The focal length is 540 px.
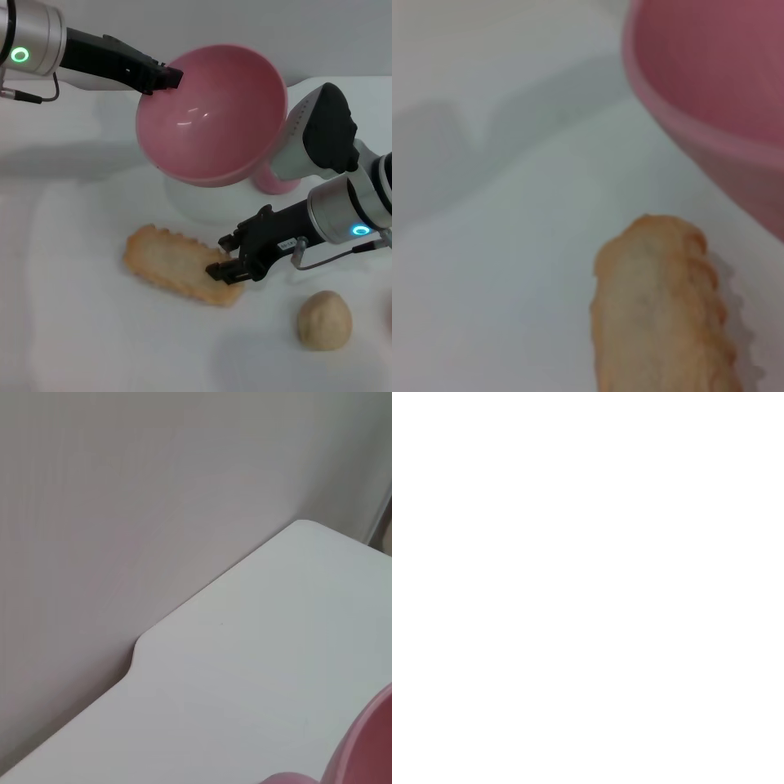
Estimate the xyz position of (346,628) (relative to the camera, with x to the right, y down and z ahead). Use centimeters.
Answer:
(16.3, 4.4, 59.0)

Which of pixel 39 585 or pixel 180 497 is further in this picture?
pixel 180 497

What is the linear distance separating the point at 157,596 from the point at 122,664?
0.074 m

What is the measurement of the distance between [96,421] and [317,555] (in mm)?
446

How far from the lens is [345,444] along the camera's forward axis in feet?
2.619

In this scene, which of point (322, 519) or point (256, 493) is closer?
point (256, 493)

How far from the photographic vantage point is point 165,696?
1.525 feet

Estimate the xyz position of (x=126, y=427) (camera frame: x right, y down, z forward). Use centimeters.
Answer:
(-4.5, -10.4, 34.6)

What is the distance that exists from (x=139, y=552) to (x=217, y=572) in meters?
0.188

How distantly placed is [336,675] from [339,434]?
1.233 ft

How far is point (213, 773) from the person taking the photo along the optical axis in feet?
1.355

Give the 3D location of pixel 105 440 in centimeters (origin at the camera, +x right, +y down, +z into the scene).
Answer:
(-5.6, -9.2, 33.5)

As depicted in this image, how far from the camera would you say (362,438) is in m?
0.862

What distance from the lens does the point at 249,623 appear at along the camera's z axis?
0.566 metres

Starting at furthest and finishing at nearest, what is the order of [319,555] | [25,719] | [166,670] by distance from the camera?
[319,555]
[166,670]
[25,719]

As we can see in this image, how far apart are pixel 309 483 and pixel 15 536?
521 millimetres

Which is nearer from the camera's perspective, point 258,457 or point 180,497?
point 180,497

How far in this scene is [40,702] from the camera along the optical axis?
0.423 metres

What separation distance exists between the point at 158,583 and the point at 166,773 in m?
0.171

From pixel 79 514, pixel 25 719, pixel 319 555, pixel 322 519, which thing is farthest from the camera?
pixel 322 519

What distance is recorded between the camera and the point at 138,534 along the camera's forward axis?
1.397ft

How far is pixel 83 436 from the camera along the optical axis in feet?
1.034

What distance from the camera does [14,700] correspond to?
391mm
